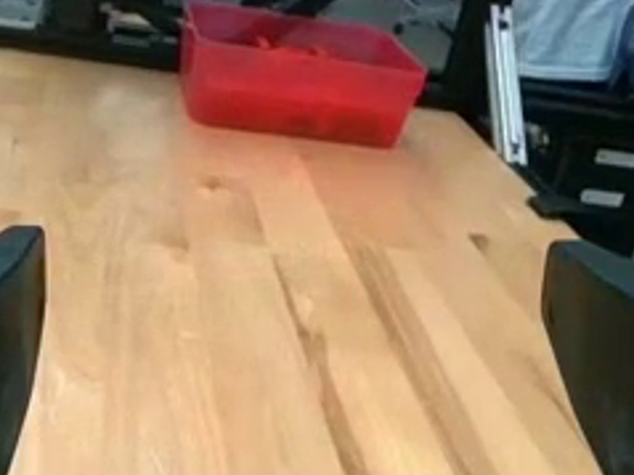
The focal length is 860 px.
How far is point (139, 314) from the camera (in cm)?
41.7
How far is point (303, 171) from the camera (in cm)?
61.9
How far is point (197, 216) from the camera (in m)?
0.525
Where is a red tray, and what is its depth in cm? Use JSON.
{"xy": [287, 72], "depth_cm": 65.5}
